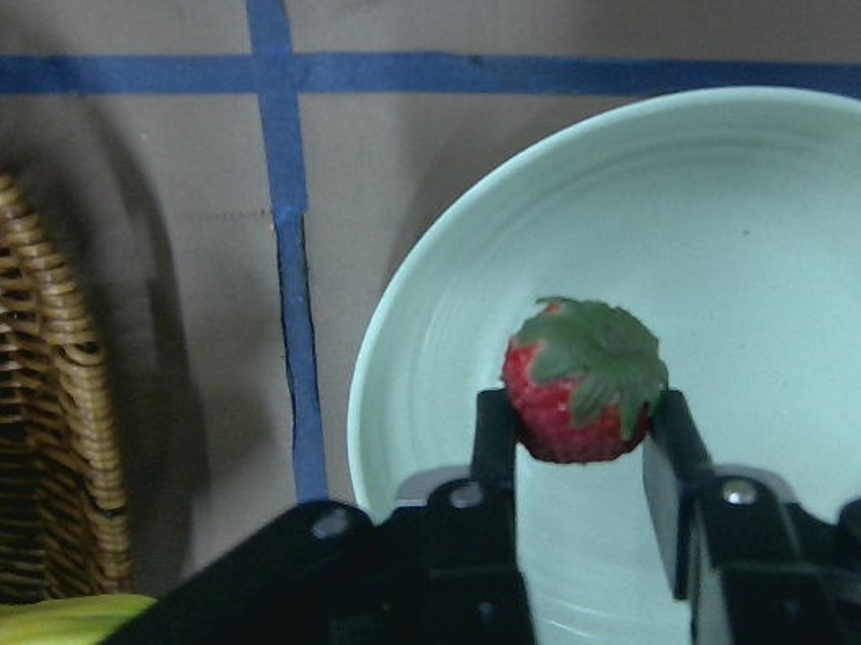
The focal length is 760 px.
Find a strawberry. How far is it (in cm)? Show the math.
Position in the image: (585, 371)
Edges: (502, 373), (661, 391)
Size in pixels = √((661 − 502)² + (391 − 373)²) = 160 px
Real size ≈ 3.1 cm
Depth = focal length × real size / size in pixels = 760 × 3.1 / 160 = 14.7 cm
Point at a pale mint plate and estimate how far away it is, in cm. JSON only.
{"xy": [829, 268], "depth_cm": 20.9}
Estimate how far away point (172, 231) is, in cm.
20.5
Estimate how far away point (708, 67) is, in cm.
19.3
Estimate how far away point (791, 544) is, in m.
0.098
